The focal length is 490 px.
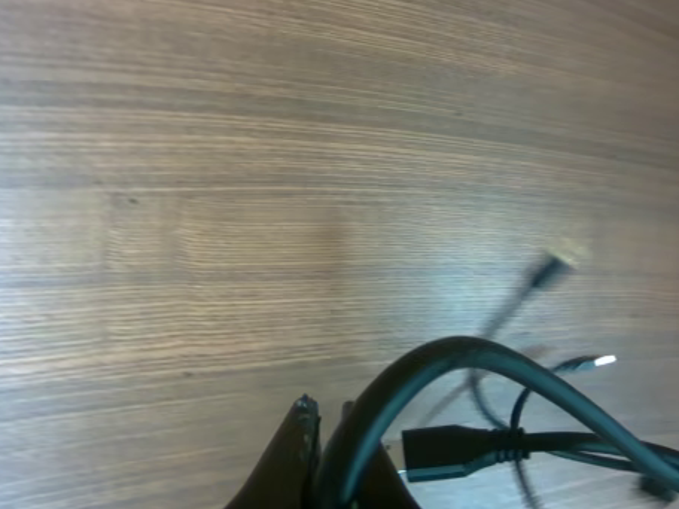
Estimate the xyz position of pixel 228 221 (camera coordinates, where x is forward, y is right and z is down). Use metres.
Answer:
(0.288, -0.066, -0.020)

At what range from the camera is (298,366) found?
0.303m

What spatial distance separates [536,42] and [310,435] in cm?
40.4

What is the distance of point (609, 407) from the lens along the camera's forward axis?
410 mm

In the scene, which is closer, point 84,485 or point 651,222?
point 84,485

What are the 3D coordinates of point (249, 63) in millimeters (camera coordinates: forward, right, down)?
(295, -55, -118)

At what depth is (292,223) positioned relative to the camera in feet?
0.996

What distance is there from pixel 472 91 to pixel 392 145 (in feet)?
0.274

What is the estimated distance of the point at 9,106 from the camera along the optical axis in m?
0.244

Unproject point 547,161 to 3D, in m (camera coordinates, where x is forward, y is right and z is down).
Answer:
(0.389, 0.167, -0.075)

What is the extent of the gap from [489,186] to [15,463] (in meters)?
0.343

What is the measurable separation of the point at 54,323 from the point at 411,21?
0.299 metres

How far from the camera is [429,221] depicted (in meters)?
0.343

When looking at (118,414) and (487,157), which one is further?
(487,157)

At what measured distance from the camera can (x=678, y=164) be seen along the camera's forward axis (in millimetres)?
454

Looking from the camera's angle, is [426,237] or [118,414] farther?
[426,237]

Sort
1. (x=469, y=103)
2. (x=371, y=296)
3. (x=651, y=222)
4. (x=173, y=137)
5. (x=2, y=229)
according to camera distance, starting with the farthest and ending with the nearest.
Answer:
1. (x=651, y=222)
2. (x=469, y=103)
3. (x=371, y=296)
4. (x=173, y=137)
5. (x=2, y=229)

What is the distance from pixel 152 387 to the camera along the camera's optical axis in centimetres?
26.9

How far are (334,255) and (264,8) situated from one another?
0.528 ft

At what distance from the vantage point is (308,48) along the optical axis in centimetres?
31.0

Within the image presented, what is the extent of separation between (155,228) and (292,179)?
0.088 metres

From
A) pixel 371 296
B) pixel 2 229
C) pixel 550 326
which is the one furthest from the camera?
pixel 550 326

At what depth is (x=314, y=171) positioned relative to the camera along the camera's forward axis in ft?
1.018
